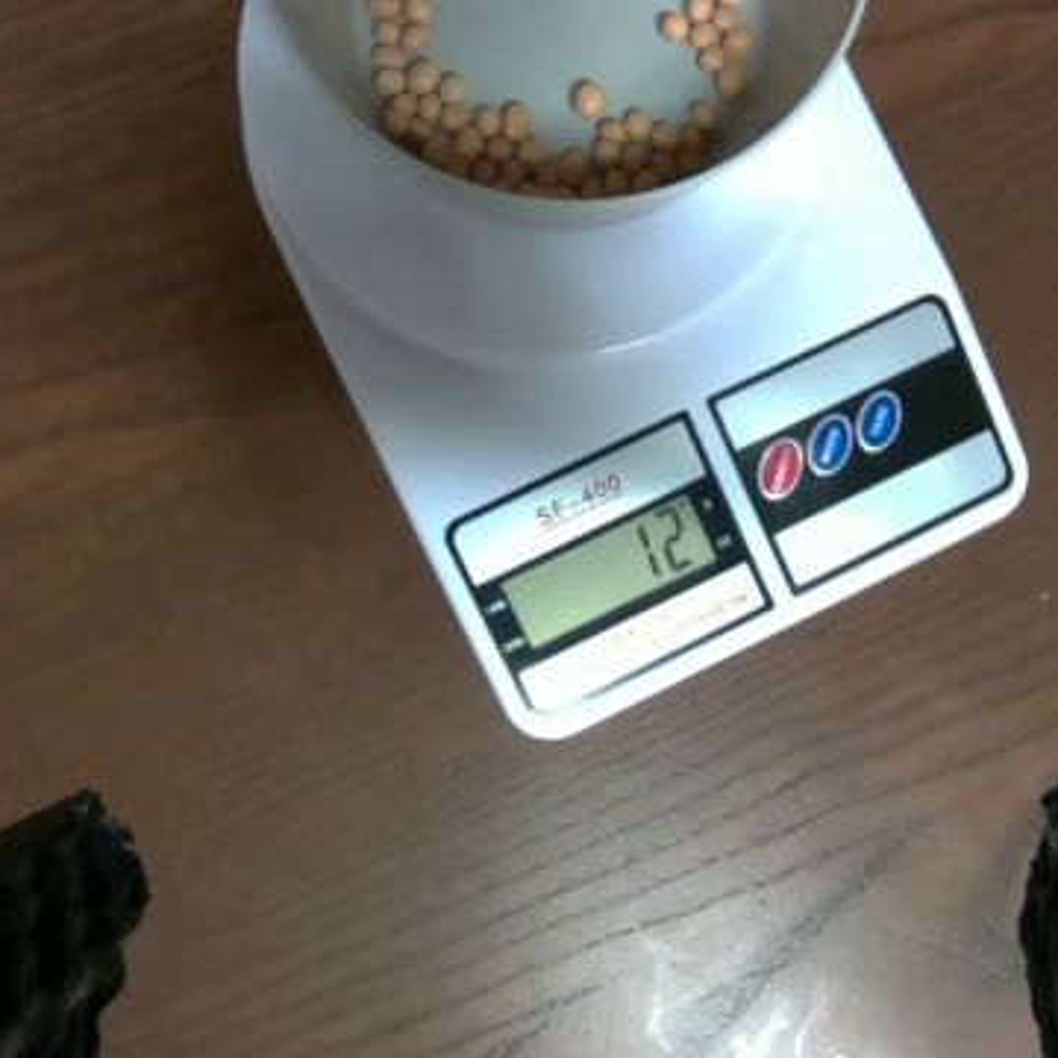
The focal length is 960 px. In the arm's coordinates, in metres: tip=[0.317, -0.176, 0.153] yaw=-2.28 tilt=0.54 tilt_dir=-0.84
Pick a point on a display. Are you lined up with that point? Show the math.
Display: pixel (650, 553)
Where the gripper would land: (540, 711)
Error right in the picture: about 0.027 m
Error up in the picture: about 0.039 m
Picture right, in the arm's axes = (cos(yaw), sin(yaw)) = (cos(-2.28), sin(-2.28)) = (-0.651, -0.759)
Picture up, in the arm's axes = (-sin(yaw), cos(yaw)) = (0.759, -0.651)
Move = error right * picture right + error up * picture up = 0.027 * (-0.651, -0.759) + 0.039 * (0.759, -0.651) = (0.012, -0.046) m
Goal = tip + move = (0.317, -0.176) + (0.012, -0.046) = (0.329, -0.222) m
Distance to move = sqrt(0.012^2 + (-0.046)^2) = 0.048 m
Lined up (within 0.02 m)? 0.048 >= 0.02, so no
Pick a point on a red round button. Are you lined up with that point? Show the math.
Red round button: pixel (780, 465)
Where the gripper would land: (540, 711)
Error right in the picture: about 0.060 m
Error up in the picture: about 0.062 m
Picture right, in the arm's axes = (cos(yaw), sin(yaw)) = (cos(-2.28), sin(-2.28)) = (-0.651, -0.759)
Picture up, in the arm's axes = (-sin(yaw), cos(yaw)) = (0.759, -0.651)
Move = error right * picture right + error up * picture up = 0.060 * (-0.651, -0.759) + 0.062 * (0.759, -0.651) = (0.008, -0.086) m
Goal = tip + move = (0.317, -0.176) + (0.008, -0.086) = (0.325, -0.262) m
Distance to move = sqrt(0.008^2 + (-0.086)^2) = 0.086 m
Lined up (within 0.02 m)? 0.086 >= 0.02, so no
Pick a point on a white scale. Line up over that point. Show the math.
White scale: pixel (677, 395)
Where the gripper would land: (540, 711)
Error right in the picture: about 0.032 m
Error up in the picture: about 0.079 m
Picture right, in the arm's axes = (cos(yaw), sin(yaw)) = (cos(-2.28), sin(-2.28)) = (-0.651, -0.759)
Picture up, in the arm's axes = (-sin(yaw), cos(yaw)) = (0.759, -0.651)
Move = error right * picture right + error up * picture up = 0.032 * (-0.651, -0.759) + 0.079 * (0.759, -0.651) = (0.039, -0.076) m
Goal = tip + move = (0.317, -0.176) + (0.039, -0.076) = (0.356, -0.252) m
Distance to move = sqrt(0.039^2 + (-0.076)^2) = 0.085 m
Lined up to begin with (within 0.02 m)? 0.085 >= 0.02, so no
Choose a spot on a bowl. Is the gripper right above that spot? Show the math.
Bowl: pixel (527, 45)
Where the gripper would land: (540, 711)
Error right in the picture: about -0.007 m
Error up in the picture: about 0.156 m
Picture right, in the arm's axes = (cos(yaw), sin(yaw)) = (cos(-2.28), sin(-2.28)) = (-0.651, -0.759)
Picture up, in the arm's axes = (-sin(yaw), cos(yaw)) = (0.759, -0.651)
Move = error right * picture right + error up * picture up = -0.007 * (-0.651, -0.759) + 0.156 * (0.759, -0.651) = (0.123, -0.096) m
Goal = tip + move = (0.317, -0.176) + (0.123, -0.096) = (0.440, -0.272) m
Distance to move = sqrt(0.123^2 + (-0.096)^2) = 0.156 m
Lined up (within 0.02 m)? 0.156 >= 0.02, so no
